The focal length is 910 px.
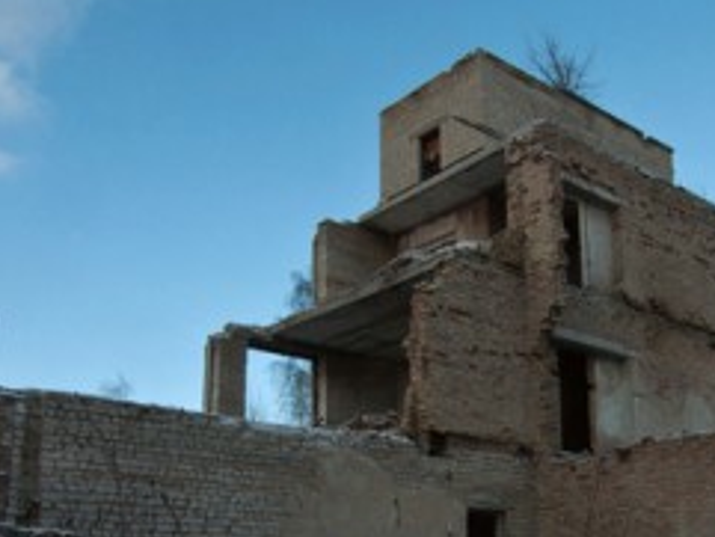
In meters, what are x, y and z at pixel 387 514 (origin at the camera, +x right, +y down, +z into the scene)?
(0.44, 3.51, 12.56)

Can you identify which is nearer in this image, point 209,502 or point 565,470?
point 209,502

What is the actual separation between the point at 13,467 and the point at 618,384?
33.1 feet

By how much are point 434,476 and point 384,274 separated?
4.21 metres

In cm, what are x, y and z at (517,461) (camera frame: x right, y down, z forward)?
(261, 312, 1425)

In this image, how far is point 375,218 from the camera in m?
20.2

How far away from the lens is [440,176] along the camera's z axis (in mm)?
18443

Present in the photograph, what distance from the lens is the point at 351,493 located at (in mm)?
12373

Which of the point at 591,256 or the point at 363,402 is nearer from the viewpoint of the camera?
the point at 591,256

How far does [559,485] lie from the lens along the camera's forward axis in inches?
541

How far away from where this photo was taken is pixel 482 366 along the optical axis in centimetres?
1439

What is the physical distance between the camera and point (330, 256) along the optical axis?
19.7 m

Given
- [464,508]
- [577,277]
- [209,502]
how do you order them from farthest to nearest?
[577,277] > [464,508] > [209,502]

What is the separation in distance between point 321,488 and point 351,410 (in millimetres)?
6818

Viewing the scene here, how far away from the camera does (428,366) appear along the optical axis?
1380cm

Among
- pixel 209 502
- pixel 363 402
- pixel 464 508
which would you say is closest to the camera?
pixel 209 502

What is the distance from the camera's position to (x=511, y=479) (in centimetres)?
1406

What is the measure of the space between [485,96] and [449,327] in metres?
7.75

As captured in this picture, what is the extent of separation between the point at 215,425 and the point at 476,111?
36.4 feet

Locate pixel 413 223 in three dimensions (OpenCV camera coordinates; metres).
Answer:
(1.30, -0.91, 20.29)

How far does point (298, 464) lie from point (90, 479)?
275cm

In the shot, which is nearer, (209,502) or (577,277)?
(209,502)

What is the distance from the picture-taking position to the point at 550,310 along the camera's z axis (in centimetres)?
1489
